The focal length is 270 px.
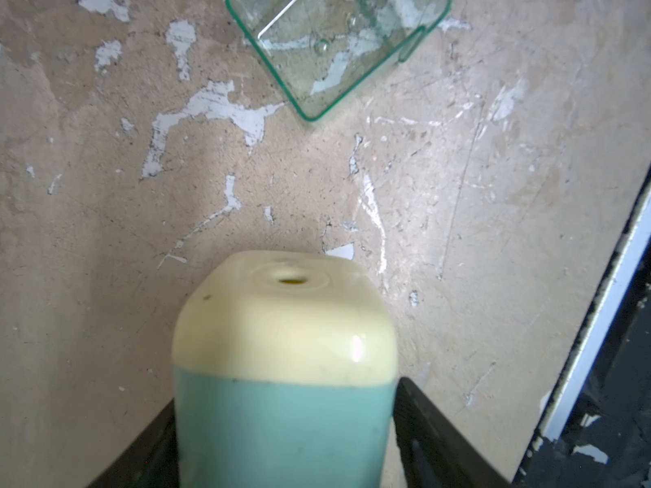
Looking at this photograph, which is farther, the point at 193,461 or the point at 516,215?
the point at 516,215

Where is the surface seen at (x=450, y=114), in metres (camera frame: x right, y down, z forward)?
(0.056, -0.055, 0.128)

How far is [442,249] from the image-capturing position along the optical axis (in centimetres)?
13.8

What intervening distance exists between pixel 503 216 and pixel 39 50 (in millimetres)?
227

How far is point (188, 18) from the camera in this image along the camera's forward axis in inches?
4.50

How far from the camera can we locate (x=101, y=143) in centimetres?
12.1

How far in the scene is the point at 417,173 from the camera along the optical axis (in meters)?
0.13

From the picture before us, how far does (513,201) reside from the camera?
13.6 centimetres

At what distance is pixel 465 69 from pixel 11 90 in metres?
0.21

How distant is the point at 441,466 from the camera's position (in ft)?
0.23

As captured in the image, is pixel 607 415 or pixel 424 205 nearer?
pixel 424 205

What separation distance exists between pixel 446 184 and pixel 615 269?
3.60 inches

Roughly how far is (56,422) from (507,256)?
0.26 m

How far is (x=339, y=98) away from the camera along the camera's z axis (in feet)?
0.41

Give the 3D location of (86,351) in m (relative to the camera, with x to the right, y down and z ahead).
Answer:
(-0.130, 0.055, 0.139)

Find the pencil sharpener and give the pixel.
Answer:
[285, 338]

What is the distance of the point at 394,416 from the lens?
9.9cm

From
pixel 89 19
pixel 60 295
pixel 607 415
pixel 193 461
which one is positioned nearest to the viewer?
pixel 193 461
